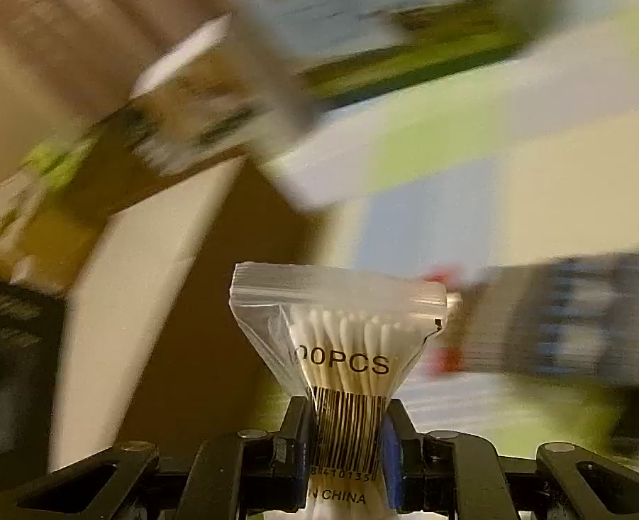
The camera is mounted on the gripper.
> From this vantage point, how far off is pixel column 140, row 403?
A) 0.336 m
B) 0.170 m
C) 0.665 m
A) 0.336 m
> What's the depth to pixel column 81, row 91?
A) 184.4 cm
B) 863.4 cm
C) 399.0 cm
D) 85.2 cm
A) 184.4 cm
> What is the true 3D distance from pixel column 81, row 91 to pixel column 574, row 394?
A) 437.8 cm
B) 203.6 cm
B) 203.6 cm
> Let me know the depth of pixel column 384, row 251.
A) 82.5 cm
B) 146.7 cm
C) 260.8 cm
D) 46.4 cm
D) 46.4 cm
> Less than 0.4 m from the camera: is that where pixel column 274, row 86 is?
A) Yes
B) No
B) No
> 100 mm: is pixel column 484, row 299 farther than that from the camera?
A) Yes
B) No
A) Yes
